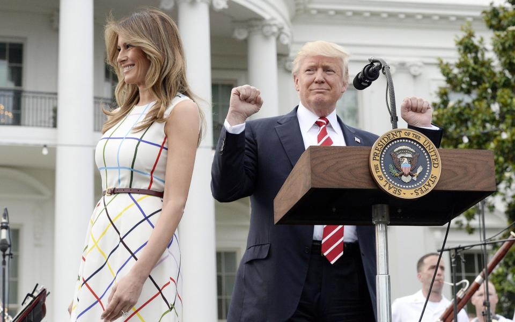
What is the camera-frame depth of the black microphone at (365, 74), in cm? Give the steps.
Edges: (355, 88), (380, 62)
True size parallel to the image plane ≈ 14.5 cm
Size in the image = √((380 - 355)² + (88 - 62)²) = 36 px
Focal length ≈ 830 px
Distance = focal length × true size / size in the image = 830 × 14.5 / 36 = 334.3 cm
